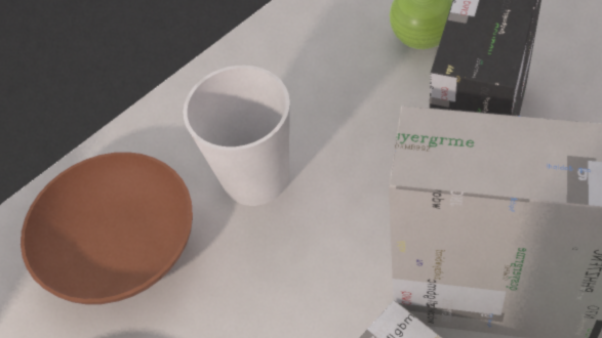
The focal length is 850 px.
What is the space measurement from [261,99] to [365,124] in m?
0.11

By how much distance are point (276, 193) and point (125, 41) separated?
1.18m

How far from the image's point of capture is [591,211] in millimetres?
477

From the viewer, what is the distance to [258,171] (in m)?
0.68

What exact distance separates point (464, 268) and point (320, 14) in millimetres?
370

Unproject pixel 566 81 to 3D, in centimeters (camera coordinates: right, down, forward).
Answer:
(24.6, -8.1, 76.9)

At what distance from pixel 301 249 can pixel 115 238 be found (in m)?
0.16

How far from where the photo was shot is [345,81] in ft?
2.61

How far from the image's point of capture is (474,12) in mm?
557

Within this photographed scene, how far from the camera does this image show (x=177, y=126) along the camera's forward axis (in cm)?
78.7

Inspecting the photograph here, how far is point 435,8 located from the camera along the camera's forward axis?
2.502 feet

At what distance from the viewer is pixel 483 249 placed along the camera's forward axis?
537 millimetres

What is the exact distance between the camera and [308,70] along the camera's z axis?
808mm

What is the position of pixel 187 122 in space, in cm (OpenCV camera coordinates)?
(-8.7, -3.6, 65.8)

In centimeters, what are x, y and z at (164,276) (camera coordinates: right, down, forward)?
(-11.1, 8.7, 70.4)

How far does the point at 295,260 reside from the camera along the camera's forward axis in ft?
2.29
